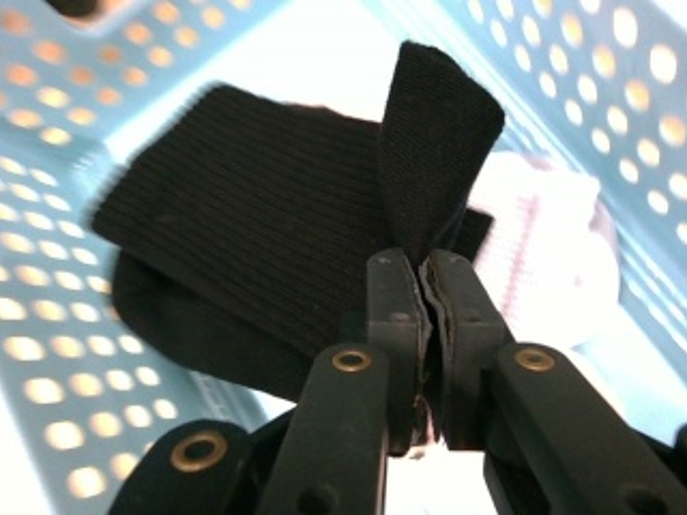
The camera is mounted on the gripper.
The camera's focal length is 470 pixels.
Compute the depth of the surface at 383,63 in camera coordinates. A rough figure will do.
21 centimetres.
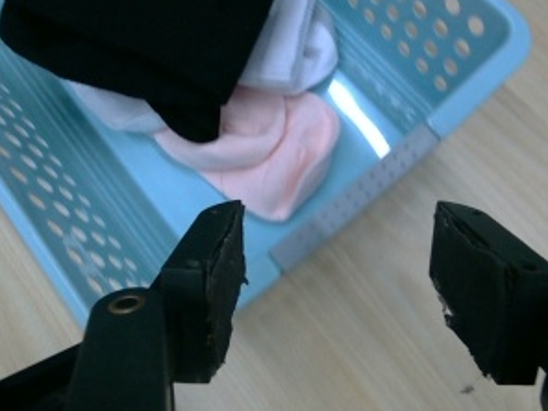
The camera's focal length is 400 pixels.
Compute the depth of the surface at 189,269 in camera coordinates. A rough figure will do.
7 centimetres.
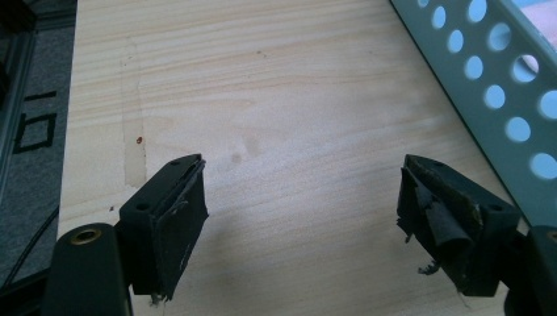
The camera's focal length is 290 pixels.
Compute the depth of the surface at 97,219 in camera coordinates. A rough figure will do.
11 centimetres.
